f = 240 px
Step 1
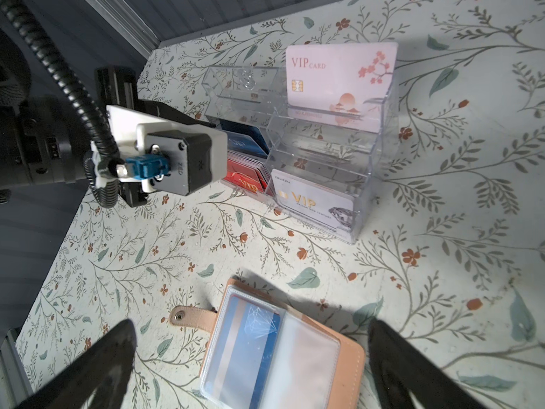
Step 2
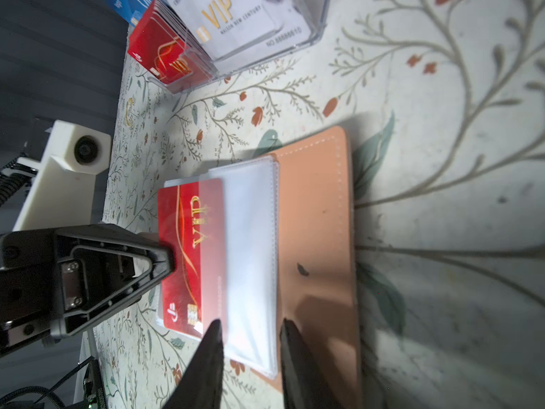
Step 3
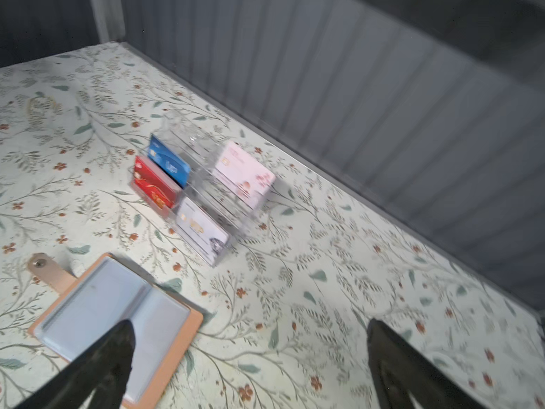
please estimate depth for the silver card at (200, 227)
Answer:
33.3 centimetres.
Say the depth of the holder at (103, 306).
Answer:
25.6 centimetres.
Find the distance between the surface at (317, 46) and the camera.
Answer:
43.0 centimetres.
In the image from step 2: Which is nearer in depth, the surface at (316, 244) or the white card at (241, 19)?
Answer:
The surface at (316, 244).
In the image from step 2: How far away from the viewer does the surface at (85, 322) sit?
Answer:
14.2 centimetres.
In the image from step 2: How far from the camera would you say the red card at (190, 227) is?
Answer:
14.3 centimetres.
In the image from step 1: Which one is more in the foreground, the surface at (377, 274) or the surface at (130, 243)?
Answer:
The surface at (377, 274).
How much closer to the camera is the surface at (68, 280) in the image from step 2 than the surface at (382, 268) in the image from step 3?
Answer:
29.9 centimetres.
